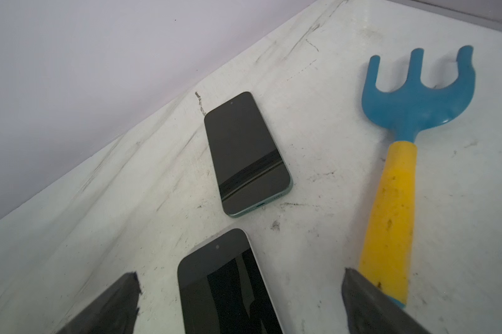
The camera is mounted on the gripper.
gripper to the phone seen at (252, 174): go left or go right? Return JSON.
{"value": "right"}
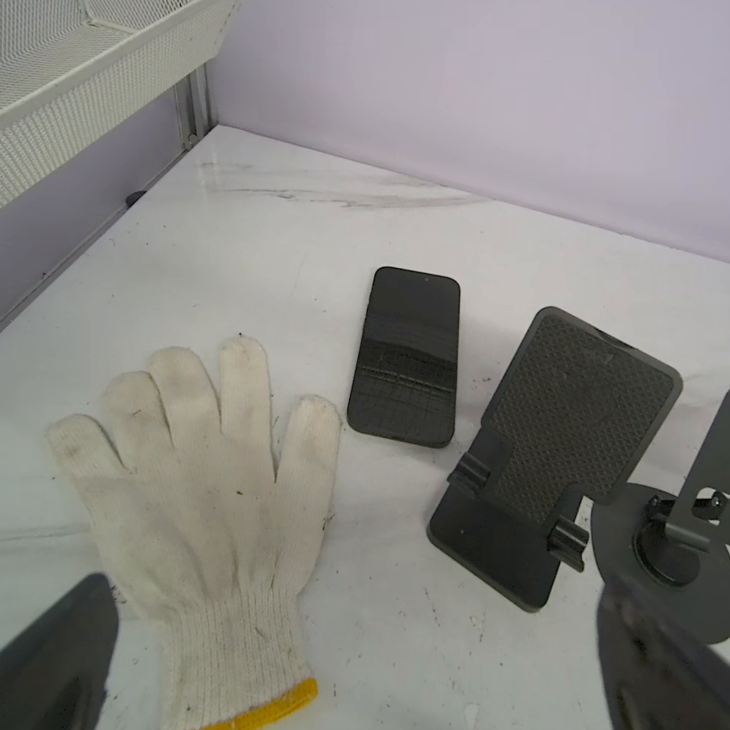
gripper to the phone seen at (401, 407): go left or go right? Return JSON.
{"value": "right"}
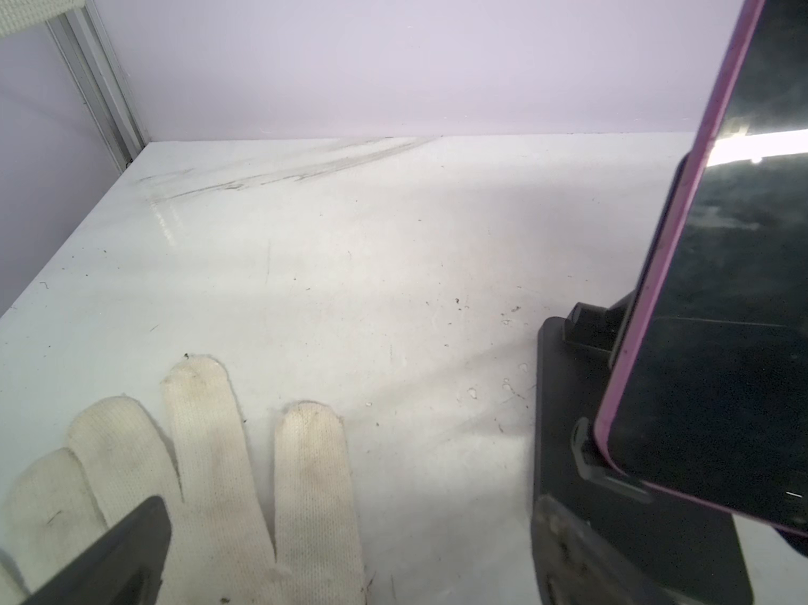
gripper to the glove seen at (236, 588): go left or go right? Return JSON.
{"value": "left"}
